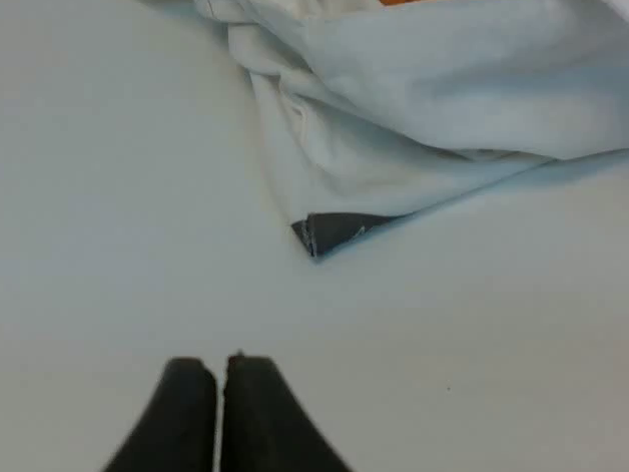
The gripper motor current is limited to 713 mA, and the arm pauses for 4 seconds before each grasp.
Is the point at pixel x=456, y=66 out past 20cm from the camera?
Answer: yes
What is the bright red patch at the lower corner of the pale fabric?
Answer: The patch at the lower corner of the fabric is not bright red; it is dark grey or black.
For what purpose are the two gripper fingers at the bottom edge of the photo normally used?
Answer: They are normally used to grasp and hold objects.
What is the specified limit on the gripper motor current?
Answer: The gripper motor current is limited to 713 mA.
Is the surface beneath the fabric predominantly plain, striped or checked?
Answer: Predominantly plain
the depth at pixel x=580, y=386?
Answer: 29.0cm
